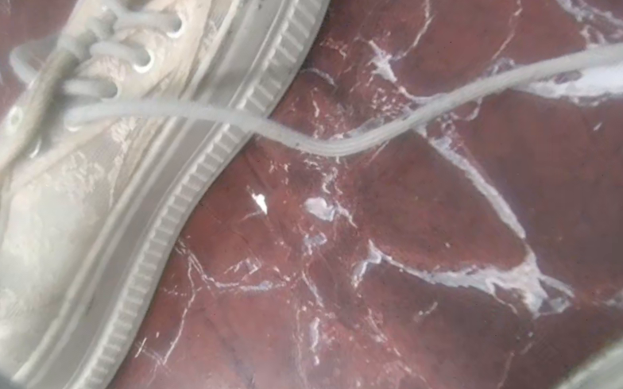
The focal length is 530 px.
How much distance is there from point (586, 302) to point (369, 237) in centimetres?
6.8

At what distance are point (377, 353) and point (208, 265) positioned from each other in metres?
0.078

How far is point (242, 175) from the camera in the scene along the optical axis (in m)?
0.223

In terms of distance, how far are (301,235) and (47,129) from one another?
0.099 metres

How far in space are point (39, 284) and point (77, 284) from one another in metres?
0.014

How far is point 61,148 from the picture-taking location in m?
0.181

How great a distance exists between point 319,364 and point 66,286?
96 millimetres

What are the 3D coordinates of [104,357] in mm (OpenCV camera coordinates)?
(-87, 64, 209)

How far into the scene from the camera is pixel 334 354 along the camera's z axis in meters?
0.189

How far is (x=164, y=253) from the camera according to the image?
8.73 inches

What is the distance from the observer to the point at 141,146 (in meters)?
0.186

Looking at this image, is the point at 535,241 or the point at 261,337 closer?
the point at 535,241

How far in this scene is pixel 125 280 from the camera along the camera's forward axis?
208 mm

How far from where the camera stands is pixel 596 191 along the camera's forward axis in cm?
17.4

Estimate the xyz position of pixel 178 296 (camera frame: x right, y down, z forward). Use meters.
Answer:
(-0.058, 0.041, 0.221)

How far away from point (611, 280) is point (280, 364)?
0.108 metres

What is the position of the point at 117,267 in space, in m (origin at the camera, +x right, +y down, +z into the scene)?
(-0.077, 0.027, 0.199)

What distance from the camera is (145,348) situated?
0.722 ft

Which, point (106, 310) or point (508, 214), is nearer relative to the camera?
point (508, 214)

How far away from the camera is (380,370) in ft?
0.596

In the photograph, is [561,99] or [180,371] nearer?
[561,99]
